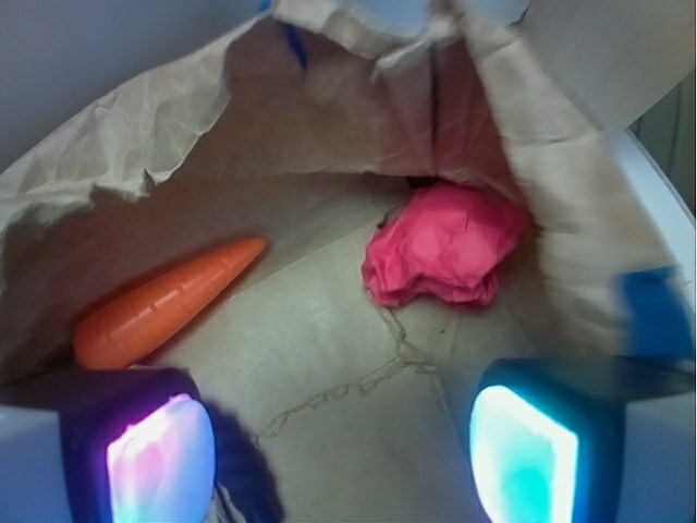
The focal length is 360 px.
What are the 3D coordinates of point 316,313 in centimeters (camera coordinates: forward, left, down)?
(17.1, 0.7, 2.2)

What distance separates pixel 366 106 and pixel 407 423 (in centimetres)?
13.0

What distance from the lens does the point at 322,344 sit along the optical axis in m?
0.167

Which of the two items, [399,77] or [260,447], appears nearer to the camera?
[399,77]

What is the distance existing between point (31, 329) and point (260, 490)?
0.384 ft

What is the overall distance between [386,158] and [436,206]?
2.4 cm

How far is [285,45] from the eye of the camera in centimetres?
8.3

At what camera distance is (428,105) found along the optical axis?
0.293 feet

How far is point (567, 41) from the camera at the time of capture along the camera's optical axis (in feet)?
0.520

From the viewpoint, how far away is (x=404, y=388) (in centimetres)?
16.0

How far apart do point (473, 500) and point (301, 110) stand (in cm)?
16.9

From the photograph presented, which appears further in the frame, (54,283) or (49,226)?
(54,283)

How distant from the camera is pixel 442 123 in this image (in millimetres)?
100

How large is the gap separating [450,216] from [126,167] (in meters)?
0.097

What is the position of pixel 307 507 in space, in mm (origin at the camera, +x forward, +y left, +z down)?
(151, 10, 104)

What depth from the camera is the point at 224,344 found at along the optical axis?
170 millimetres

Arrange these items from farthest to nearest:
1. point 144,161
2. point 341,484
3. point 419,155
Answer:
point 341,484
point 419,155
point 144,161

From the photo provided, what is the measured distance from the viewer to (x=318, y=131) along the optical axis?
4.74 inches

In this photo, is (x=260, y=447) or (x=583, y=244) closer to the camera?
(x=583, y=244)

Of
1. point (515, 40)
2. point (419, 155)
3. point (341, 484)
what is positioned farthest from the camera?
point (341, 484)

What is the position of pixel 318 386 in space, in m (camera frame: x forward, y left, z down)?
(0.163, 0.006, 0.054)

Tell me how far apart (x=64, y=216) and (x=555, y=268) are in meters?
0.115

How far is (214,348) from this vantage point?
16.9 cm
